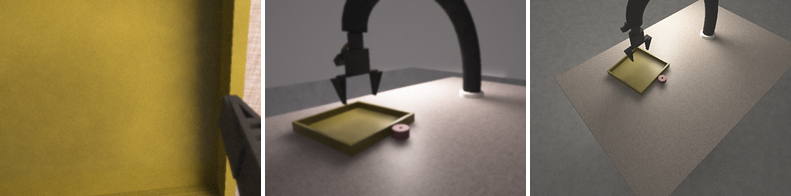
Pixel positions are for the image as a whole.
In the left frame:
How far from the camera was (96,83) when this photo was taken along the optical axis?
0.616 feet

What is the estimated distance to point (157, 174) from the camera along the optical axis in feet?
0.78

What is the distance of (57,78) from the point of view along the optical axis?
0.610ft

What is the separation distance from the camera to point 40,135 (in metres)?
0.21

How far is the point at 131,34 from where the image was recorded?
16.7 centimetres

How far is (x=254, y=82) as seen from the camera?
189 millimetres

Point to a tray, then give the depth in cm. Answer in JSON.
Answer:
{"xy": [61, 28], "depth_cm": 16.6}
